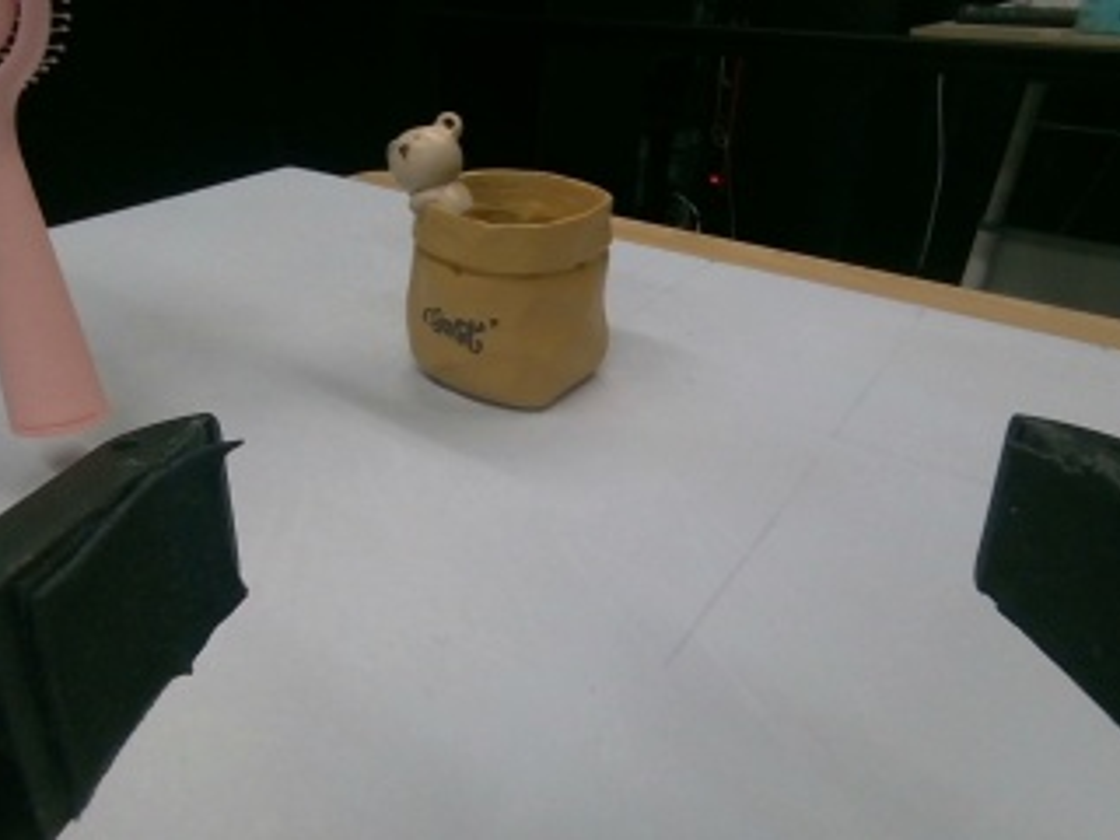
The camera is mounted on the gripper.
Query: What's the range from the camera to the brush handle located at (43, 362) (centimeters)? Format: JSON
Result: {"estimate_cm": 25.0}
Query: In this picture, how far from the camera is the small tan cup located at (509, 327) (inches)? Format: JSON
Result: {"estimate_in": 11.2}
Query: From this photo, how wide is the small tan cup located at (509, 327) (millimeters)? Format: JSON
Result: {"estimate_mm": 76}
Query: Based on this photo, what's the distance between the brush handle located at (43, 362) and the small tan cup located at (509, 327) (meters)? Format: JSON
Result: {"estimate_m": 0.157}
